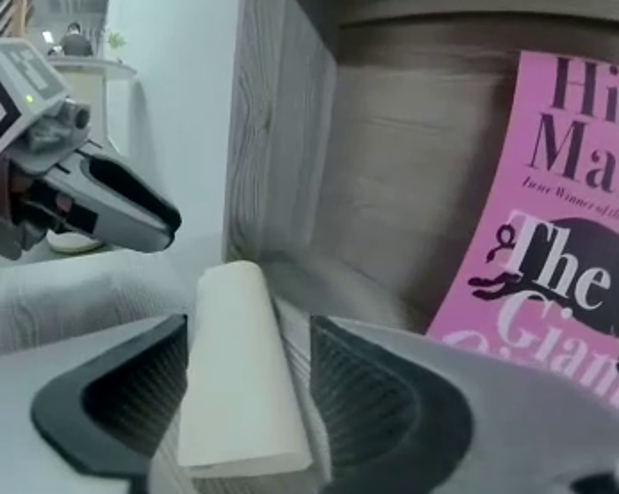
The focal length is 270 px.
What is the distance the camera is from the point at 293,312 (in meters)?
0.265

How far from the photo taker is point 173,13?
602mm

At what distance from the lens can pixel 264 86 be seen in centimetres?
22.9

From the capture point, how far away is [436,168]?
0.819 feet

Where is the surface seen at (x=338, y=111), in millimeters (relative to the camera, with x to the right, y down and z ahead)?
(40, -162, 305)

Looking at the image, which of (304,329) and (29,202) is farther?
(304,329)

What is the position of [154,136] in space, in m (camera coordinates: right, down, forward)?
(-0.646, -0.454, 0.937)

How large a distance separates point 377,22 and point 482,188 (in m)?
0.200

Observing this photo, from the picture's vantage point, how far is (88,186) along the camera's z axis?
141 millimetres

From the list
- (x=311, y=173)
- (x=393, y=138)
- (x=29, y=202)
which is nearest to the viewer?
(x=29, y=202)

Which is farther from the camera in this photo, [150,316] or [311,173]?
[311,173]

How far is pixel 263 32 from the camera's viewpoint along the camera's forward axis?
20.0cm

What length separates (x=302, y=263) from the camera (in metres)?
0.344

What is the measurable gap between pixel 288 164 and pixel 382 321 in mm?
193

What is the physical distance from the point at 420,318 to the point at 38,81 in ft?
1.290

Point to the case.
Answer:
(241, 370)

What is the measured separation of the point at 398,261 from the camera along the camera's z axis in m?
0.303

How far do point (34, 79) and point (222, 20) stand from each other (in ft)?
1.708
